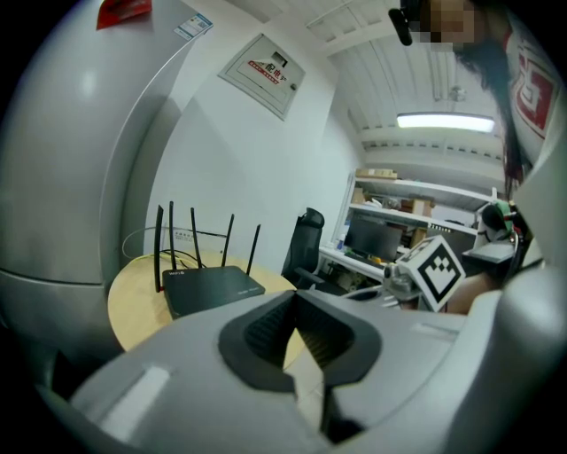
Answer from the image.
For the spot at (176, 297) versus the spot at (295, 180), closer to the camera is the spot at (176, 297).
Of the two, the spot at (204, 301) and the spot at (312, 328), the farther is the spot at (204, 301).
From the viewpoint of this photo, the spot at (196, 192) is 53.6 centimeters away.
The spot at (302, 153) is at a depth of 88.1 centimeters.
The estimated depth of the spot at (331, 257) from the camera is 140.7 centimeters.
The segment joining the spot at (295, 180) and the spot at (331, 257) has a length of 94.4 centimeters.
